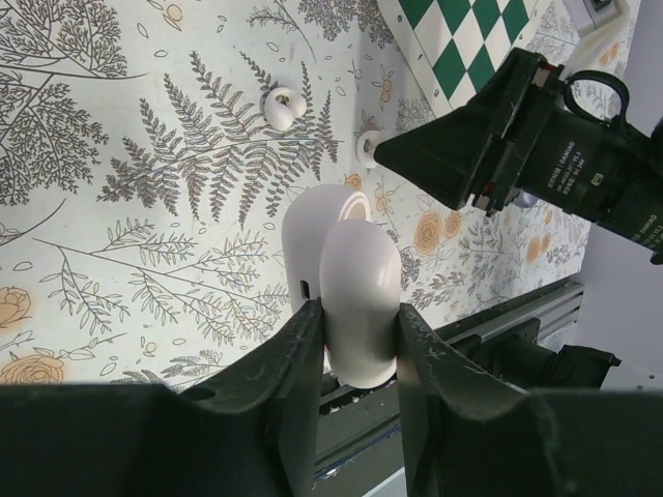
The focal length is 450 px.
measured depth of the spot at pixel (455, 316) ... 494 mm
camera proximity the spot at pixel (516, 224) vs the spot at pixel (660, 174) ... the spot at pixel (660, 174)
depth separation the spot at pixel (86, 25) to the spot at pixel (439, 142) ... 89 mm
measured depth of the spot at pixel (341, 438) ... 403 mm
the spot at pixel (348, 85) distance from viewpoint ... 313 mm
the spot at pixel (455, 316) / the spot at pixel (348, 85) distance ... 293 mm
